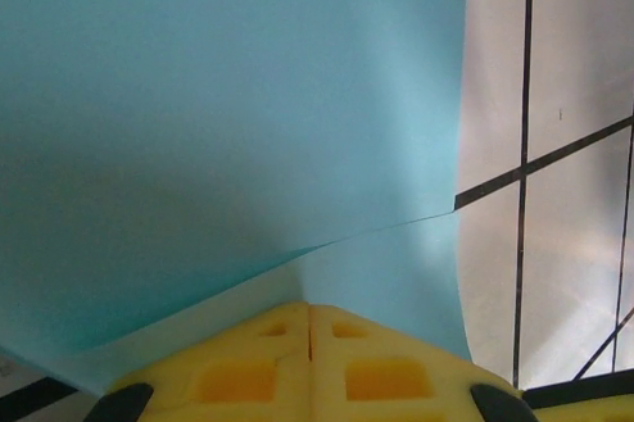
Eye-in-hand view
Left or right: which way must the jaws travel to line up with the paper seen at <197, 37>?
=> Left.
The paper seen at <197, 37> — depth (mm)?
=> 74 millimetres.
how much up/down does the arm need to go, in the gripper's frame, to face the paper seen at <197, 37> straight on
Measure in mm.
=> 54 millimetres up.
